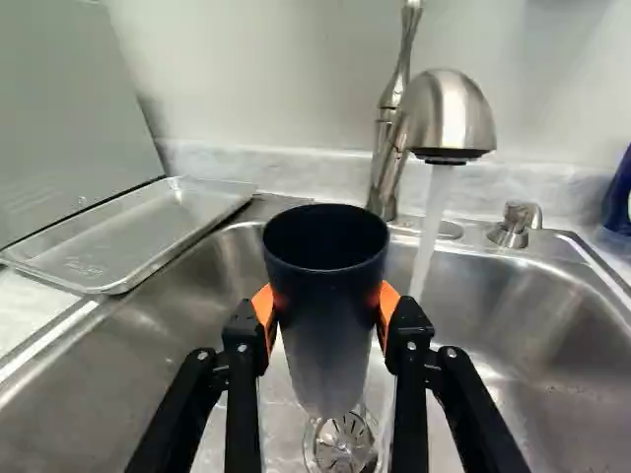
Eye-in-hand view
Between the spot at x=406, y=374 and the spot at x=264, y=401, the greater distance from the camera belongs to the spot at x=264, y=401.
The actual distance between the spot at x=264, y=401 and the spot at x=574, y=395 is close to 405 mm.
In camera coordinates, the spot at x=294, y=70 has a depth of 397 mm.
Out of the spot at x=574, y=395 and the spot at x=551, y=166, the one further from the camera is the spot at x=551, y=166.
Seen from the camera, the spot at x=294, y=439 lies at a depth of 323 mm.
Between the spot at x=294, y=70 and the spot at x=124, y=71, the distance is 304 mm.
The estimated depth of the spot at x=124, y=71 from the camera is 402 mm.
